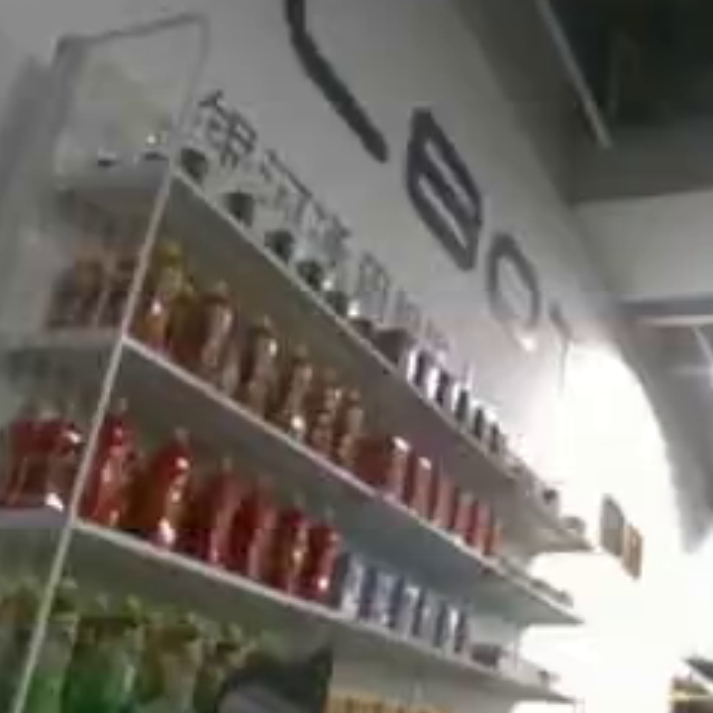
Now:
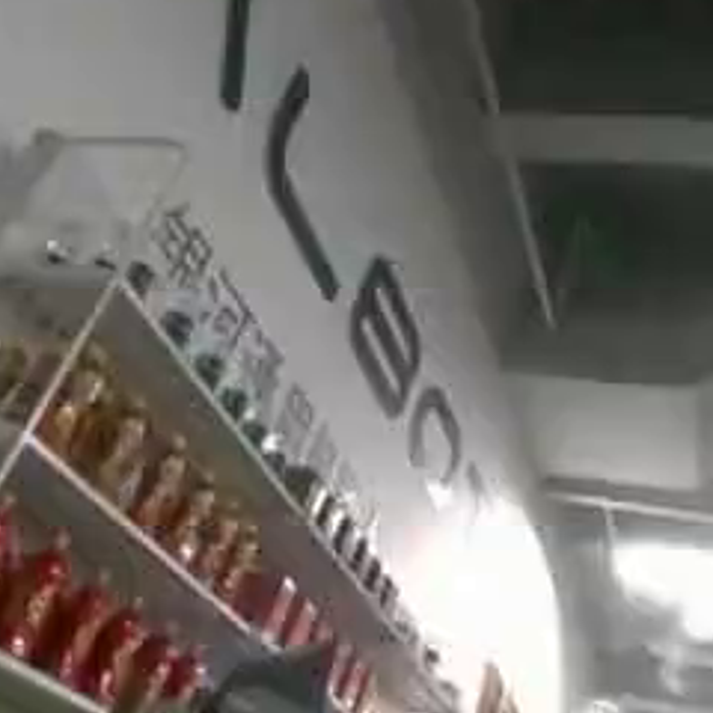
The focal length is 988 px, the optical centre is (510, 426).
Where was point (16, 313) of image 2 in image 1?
[84, 225]
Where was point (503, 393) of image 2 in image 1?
[571, 226]
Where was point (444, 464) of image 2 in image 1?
[526, 309]
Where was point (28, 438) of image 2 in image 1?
[125, 341]
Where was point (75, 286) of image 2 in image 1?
[134, 186]
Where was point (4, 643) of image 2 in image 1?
[153, 536]
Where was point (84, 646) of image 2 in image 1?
[225, 529]
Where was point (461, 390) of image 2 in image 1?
[529, 231]
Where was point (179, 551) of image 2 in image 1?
[291, 426]
